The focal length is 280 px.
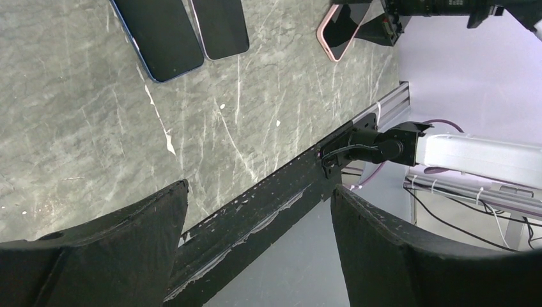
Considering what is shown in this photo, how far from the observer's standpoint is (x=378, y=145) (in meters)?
0.50

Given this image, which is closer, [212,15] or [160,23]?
[160,23]

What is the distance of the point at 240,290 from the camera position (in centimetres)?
44.4

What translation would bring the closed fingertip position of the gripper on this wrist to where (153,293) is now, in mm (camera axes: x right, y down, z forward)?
(-39, 36, -43)

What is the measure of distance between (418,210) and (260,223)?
74.6 cm

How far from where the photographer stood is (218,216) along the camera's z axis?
395 mm

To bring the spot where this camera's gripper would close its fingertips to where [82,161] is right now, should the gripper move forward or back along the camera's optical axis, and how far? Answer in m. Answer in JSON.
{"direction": "forward", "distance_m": 0.126}

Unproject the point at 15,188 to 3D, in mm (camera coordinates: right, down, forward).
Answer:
(-228, 30, 245)

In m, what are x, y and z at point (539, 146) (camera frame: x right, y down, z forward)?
(0.359, -0.011, 0.364)

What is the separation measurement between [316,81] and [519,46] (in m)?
0.42

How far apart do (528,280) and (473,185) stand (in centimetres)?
84.5

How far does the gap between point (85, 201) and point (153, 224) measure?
0.757 ft

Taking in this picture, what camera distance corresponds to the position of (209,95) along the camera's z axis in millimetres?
356

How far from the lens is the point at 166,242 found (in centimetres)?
11.8

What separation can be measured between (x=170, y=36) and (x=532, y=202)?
0.82m

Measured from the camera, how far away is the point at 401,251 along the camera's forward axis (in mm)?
69

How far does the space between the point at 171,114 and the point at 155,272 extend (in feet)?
0.82

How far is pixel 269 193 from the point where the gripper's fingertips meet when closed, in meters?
0.31

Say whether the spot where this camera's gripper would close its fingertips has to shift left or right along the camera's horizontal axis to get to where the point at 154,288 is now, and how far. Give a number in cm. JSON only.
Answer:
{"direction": "left", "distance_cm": 3.9}

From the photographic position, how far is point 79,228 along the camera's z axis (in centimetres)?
8.4

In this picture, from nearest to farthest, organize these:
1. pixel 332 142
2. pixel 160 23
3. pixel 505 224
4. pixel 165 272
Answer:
pixel 165 272 → pixel 160 23 → pixel 332 142 → pixel 505 224

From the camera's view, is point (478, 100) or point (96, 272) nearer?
point (96, 272)

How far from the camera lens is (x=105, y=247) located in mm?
75

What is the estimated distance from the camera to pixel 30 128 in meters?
0.24

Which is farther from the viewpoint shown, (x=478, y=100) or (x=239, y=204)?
(x=478, y=100)

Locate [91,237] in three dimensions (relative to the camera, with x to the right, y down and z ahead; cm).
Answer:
(-4.9, 2.2, 7.4)

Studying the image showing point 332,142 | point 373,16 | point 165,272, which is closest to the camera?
point 165,272
